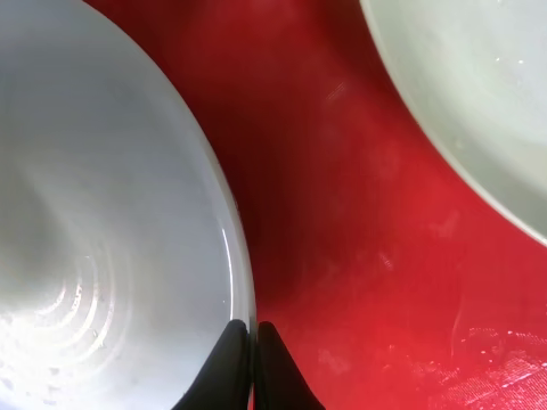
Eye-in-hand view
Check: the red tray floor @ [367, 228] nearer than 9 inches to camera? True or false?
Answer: True.
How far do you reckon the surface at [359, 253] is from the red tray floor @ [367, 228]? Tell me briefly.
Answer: About 0.3 inches.
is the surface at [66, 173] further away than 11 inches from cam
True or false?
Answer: False.
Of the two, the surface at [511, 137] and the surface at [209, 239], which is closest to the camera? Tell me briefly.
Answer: The closer one is the surface at [511, 137].
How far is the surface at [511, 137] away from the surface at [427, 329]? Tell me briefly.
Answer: 2.2 inches or so.
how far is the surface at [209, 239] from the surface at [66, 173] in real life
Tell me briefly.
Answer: I'd say 2.2 inches.
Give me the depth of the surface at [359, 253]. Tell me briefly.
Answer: Its depth is about 4.3 inches.
